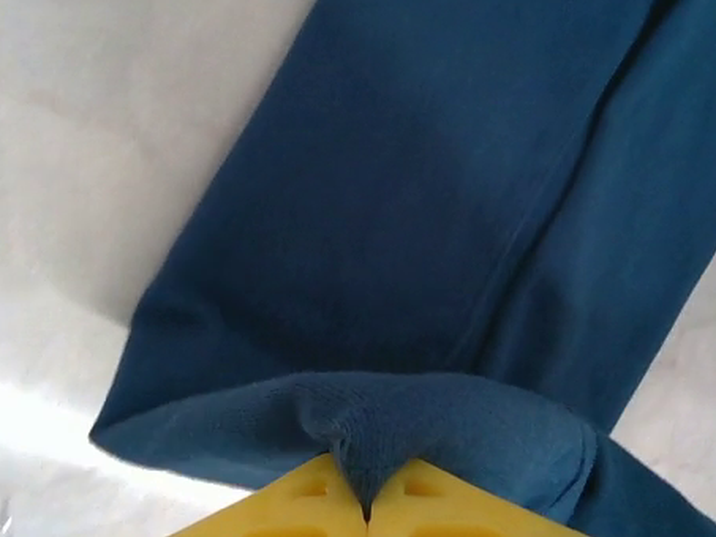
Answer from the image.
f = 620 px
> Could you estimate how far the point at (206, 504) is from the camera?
0.211 m.
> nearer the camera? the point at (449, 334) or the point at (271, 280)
The point at (271, 280).
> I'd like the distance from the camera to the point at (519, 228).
0.230 m.
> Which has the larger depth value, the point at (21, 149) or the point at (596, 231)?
The point at (596, 231).
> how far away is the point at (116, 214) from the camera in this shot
0.174 m.
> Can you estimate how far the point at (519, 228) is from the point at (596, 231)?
0.036 m.
